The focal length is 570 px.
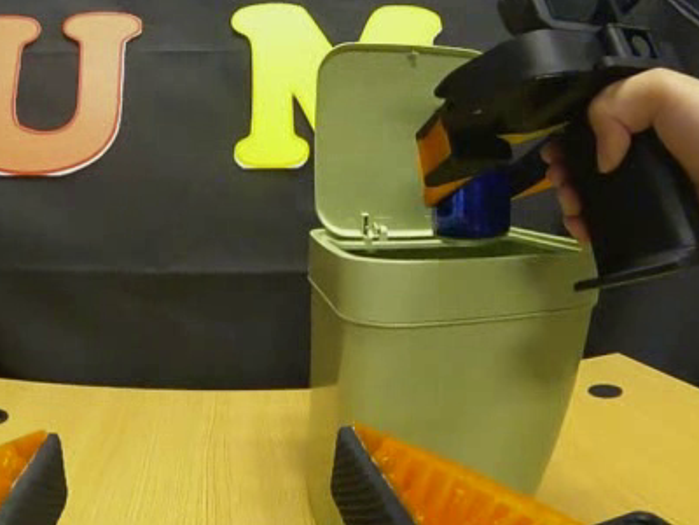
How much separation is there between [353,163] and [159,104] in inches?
15.74

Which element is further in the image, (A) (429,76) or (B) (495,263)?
(A) (429,76)

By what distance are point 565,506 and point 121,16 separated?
35.34 inches

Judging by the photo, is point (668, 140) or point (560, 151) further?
point (560, 151)

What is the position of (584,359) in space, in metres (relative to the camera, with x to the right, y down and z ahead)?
(0.398, 0.185, 0.865)

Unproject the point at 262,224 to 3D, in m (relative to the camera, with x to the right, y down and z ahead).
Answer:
(-0.122, -0.060, 0.781)

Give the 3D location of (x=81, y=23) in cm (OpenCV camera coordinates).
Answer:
(-38.4, -40.4, 68.8)

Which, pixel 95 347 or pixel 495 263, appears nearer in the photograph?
pixel 495 263

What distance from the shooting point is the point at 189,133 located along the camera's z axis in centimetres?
75.1

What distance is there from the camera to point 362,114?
48.0 cm

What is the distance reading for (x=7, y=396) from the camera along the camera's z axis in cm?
58.1

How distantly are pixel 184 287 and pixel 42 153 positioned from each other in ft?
0.99

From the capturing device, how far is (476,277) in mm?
326

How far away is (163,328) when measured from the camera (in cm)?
76.0

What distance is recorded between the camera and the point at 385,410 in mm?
337

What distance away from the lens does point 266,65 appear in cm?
77.5

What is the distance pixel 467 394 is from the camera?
1.122ft

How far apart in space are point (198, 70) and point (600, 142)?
66.0 cm

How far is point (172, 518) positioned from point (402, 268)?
31.0 centimetres

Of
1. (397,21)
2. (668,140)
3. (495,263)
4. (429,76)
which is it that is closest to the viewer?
(668,140)

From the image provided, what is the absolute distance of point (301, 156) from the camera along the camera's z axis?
80.0cm

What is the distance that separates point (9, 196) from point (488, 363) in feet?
2.23

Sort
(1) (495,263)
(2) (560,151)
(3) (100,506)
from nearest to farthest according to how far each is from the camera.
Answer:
1. (2) (560,151)
2. (1) (495,263)
3. (3) (100,506)
